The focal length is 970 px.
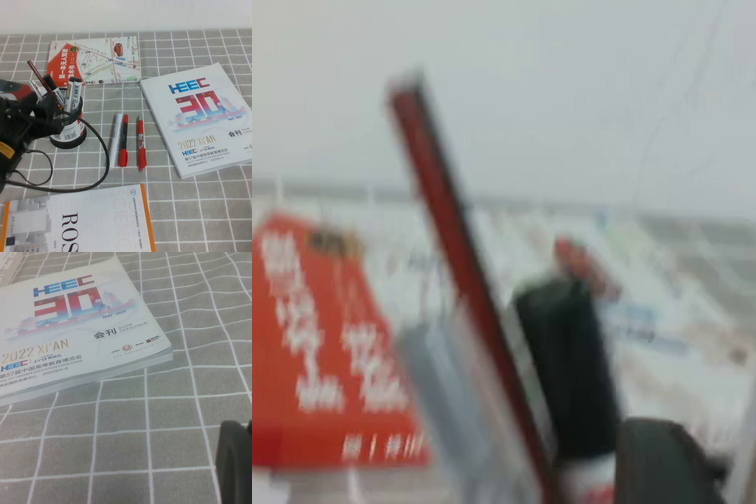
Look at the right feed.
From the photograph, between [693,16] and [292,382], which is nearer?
[292,382]

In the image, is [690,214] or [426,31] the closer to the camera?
[426,31]

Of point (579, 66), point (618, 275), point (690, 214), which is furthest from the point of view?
point (690, 214)

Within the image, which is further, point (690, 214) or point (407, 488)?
point (690, 214)

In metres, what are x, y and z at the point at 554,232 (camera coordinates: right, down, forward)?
(0.026, -0.010, 0.503)

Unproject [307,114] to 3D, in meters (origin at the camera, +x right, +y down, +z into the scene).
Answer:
(-0.100, -0.070, 0.497)

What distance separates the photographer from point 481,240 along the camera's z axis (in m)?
0.477

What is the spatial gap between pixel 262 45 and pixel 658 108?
21.8cm

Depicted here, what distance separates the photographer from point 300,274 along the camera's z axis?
1.341 feet

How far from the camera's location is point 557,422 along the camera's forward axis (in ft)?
0.557

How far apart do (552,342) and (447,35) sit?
353 mm

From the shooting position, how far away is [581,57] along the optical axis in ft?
1.715

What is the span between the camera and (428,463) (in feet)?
1.109

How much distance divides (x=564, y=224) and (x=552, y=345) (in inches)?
13.81

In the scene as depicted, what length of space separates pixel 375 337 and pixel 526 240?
5.20 inches

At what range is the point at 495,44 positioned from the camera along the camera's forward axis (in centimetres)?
50.6

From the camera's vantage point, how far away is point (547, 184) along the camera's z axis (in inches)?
21.92

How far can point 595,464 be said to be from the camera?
173mm

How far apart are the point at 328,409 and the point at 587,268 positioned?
184mm

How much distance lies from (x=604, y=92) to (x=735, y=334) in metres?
0.159

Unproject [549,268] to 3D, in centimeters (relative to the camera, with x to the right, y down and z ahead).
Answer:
(2.1, 0.8, 46.5)

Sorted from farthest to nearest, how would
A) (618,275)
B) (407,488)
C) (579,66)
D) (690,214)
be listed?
1. (690,214)
2. (579,66)
3. (618,275)
4. (407,488)

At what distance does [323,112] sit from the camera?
0.499 m
